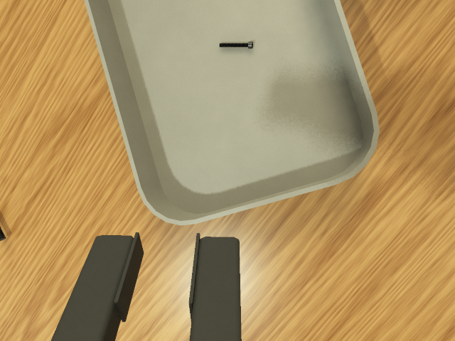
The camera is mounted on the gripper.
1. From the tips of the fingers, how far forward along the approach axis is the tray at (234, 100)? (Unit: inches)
5.6 inches
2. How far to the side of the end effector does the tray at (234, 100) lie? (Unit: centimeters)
Right by 2.3 centimeters
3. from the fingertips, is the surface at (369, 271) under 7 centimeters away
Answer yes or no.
No
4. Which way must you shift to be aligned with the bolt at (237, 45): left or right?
Right
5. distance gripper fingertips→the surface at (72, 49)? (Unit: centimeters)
22.6 centimeters
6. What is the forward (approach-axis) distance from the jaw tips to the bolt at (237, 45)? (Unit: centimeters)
16.2 centimeters
